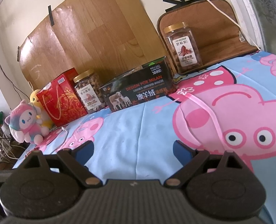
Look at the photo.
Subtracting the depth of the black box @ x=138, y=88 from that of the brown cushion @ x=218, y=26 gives 2.3 inches.
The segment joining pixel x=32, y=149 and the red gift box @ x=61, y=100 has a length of 10.3 inches.
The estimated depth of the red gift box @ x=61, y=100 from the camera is 19.4 inches.
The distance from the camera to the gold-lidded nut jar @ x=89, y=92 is 18.2 inches.
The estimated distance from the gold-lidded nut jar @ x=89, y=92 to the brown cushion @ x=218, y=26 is 23.0 inches.
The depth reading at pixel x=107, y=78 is 22.9 inches.
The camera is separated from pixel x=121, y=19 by 17.6 inches.
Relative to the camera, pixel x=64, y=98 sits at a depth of 19.2 inches.
